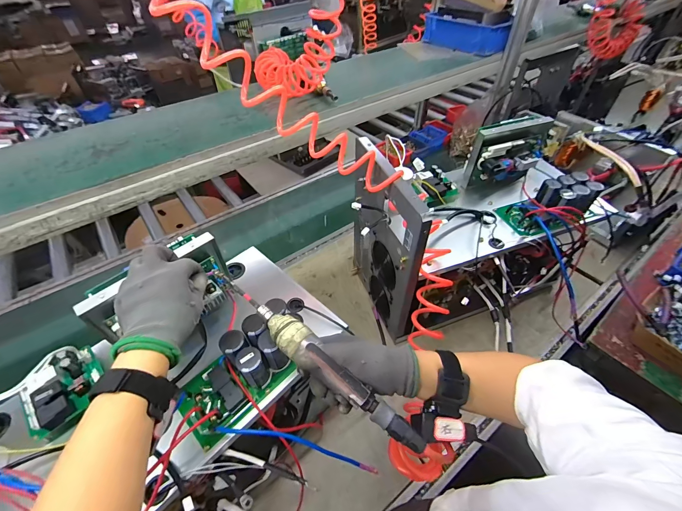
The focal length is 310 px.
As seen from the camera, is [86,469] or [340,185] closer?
[86,469]

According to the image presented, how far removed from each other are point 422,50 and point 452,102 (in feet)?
1.961

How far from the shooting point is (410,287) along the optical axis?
22.90 inches

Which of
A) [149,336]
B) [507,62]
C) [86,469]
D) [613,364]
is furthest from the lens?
[507,62]

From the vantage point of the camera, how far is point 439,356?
36.4cm

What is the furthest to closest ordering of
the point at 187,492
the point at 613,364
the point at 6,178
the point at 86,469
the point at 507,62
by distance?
the point at 507,62 > the point at 613,364 > the point at 6,178 > the point at 187,492 > the point at 86,469

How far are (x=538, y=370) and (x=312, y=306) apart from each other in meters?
0.324

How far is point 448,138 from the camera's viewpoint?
1.332 metres

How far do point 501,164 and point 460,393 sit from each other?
1.667 feet

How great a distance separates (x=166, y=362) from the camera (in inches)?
12.45

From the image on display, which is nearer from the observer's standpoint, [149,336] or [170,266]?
[149,336]

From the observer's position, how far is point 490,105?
43.11 inches

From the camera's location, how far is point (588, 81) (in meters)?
1.362

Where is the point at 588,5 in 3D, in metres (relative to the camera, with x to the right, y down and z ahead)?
(1.026, -1.040, 1.278)

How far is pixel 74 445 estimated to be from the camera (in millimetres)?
240

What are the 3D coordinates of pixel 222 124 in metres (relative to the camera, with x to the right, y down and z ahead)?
(-0.273, -0.301, 0.709)

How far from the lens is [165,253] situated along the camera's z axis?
0.378m

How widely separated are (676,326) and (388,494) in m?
0.721

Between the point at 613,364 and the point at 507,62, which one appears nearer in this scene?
the point at 613,364

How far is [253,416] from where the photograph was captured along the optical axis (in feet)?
1.329

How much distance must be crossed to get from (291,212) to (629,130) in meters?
1.032

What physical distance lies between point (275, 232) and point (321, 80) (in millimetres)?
480

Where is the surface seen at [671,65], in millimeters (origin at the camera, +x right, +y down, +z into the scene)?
(1633, -942, 1524)
